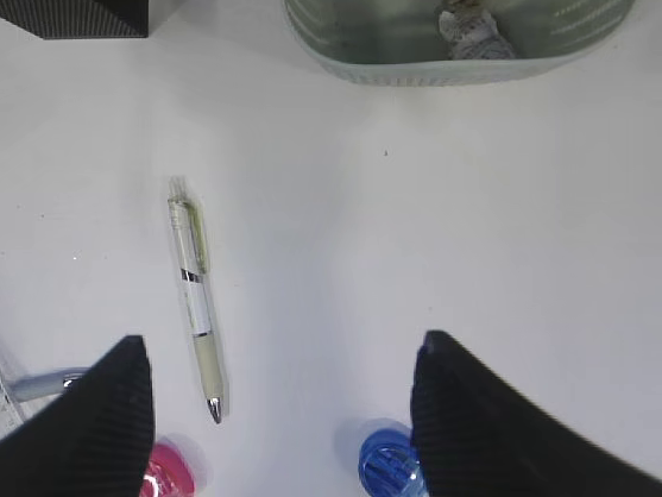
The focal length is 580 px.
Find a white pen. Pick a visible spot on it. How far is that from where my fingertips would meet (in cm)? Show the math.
Where the fingertips would meet: pixel (278, 349), depth ≈ 12.1 cm
White pen: pixel (184, 220), depth ≈ 35.2 cm
Ahead = object depth - fingertip depth = 35.2 - 12.1 = 23.1 cm
Right of the fingertips ≈ -5.9 cm
Down from the fingertips ≈ -2.9 cm
Distance = sqrt(ahead^2 + right^2 + down^2) = sqrt(23.1^2 + (-5.9)^2 + (-2.9)^2) = 24.0 cm
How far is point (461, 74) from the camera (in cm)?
25.5
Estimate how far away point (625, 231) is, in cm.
31.7
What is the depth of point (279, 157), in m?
0.350
